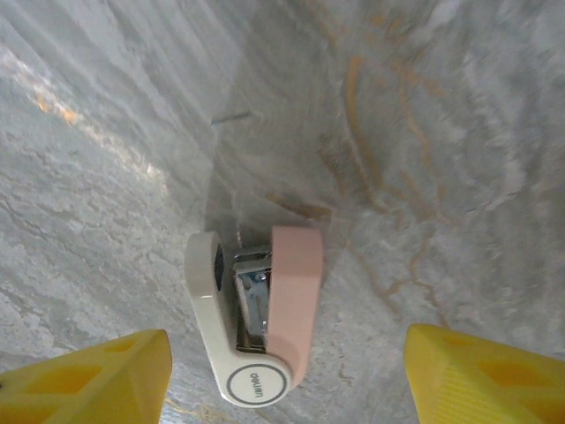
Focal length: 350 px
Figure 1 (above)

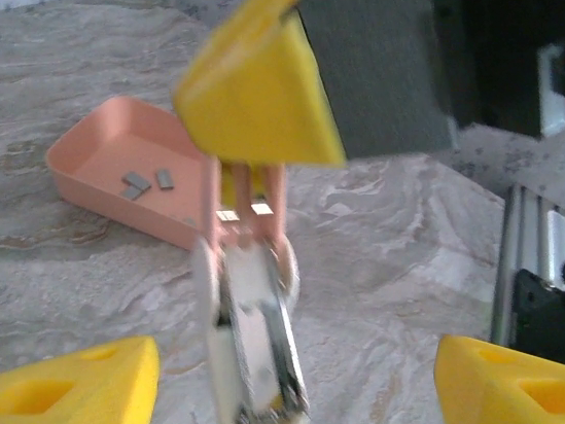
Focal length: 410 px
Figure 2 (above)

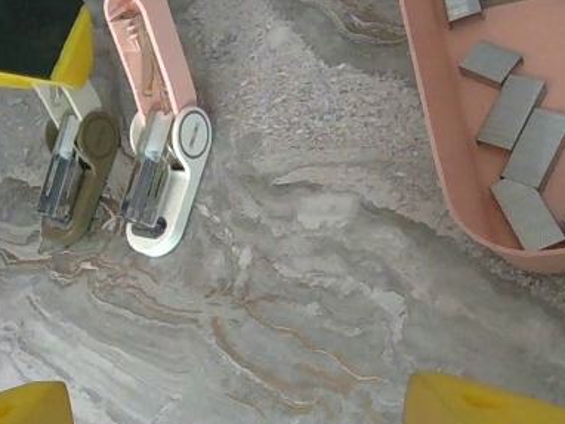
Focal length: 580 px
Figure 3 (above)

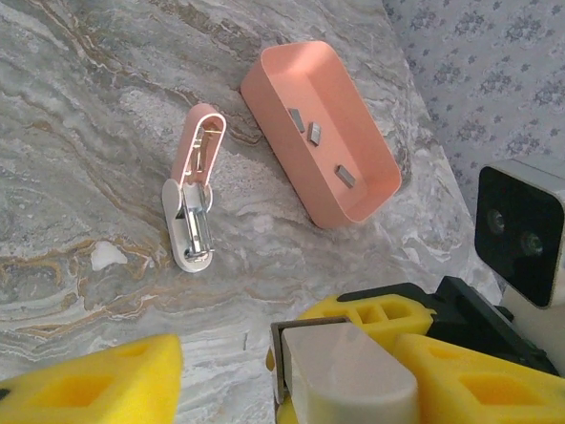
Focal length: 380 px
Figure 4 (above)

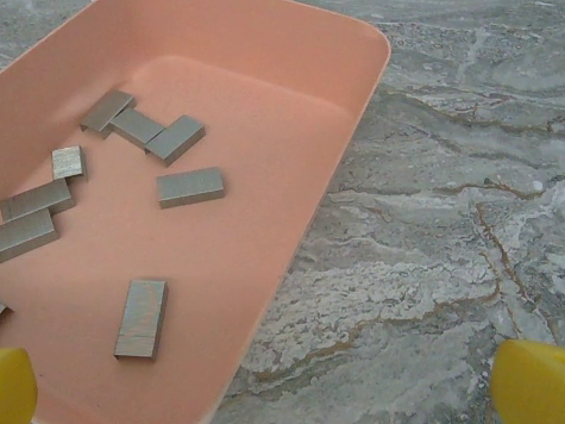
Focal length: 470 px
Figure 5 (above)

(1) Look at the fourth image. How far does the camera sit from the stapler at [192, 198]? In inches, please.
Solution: It's about 10.4 inches away.
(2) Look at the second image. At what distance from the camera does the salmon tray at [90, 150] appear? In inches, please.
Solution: 16.1 inches or so.
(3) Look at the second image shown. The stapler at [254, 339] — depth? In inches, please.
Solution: Approximately 4.7 inches.
